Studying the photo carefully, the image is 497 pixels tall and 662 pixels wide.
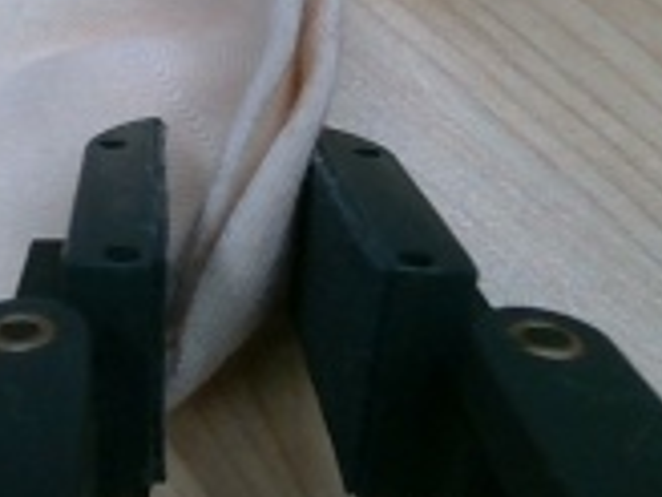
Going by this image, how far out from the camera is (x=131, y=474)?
77 mm

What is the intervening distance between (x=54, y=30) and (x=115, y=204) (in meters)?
0.04

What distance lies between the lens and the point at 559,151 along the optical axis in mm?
124

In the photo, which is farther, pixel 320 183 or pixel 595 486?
pixel 320 183

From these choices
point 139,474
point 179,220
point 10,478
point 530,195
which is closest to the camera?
point 10,478

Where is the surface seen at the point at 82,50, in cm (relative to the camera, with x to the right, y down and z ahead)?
(-3.1, -2.5, 10.5)

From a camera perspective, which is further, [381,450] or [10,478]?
[381,450]

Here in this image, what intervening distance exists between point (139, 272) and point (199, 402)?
0.120 feet

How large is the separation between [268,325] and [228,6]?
0.04 meters

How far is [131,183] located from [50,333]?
2.2 cm

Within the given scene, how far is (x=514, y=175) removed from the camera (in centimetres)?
12.2

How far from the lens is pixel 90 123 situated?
102mm

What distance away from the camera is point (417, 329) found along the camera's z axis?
7.6 centimetres

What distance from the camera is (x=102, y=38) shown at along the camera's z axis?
10.6 cm

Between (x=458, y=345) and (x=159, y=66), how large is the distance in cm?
5.1

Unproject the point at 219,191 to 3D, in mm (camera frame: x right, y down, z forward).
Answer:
(-12, -6, 95)

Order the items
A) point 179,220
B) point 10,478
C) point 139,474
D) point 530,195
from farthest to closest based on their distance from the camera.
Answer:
point 530,195, point 179,220, point 139,474, point 10,478

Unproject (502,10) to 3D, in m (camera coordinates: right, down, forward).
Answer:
(0.024, -0.035, 0.132)

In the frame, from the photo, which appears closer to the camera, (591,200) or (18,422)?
(18,422)

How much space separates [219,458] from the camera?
106 mm

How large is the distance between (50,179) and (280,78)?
0.03 meters

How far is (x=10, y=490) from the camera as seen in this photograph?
5.2 centimetres

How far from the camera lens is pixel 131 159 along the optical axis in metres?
0.09
